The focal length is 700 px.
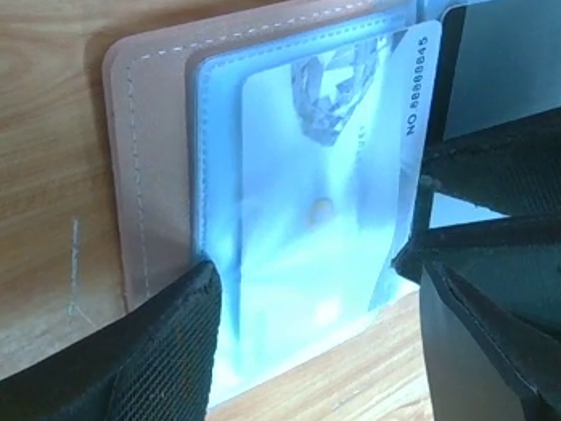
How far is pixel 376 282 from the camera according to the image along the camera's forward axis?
0.629 feet

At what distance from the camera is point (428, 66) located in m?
0.16

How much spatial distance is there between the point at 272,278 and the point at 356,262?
1.05 inches

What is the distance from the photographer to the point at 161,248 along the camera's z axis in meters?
0.14

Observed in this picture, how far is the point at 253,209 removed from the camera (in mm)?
150

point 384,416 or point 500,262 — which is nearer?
point 500,262

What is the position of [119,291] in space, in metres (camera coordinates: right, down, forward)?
(-0.032, 0.016, 0.143)

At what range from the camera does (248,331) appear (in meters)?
0.17

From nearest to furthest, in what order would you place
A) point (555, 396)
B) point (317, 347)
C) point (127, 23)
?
point (555, 396) → point (127, 23) → point (317, 347)

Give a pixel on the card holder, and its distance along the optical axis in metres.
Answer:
[147,156], 0.129 metres

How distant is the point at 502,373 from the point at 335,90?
7.9cm

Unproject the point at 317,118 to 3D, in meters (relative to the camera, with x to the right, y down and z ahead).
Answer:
(0.008, -0.020, 0.147)

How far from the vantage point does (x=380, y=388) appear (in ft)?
0.81

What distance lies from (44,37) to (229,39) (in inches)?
1.35

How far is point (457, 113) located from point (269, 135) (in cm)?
6.3

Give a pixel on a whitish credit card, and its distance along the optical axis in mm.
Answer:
(331, 156), 155 mm

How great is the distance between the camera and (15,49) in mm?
105

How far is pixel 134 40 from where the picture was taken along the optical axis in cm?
11.7

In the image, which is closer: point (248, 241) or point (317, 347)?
point (248, 241)
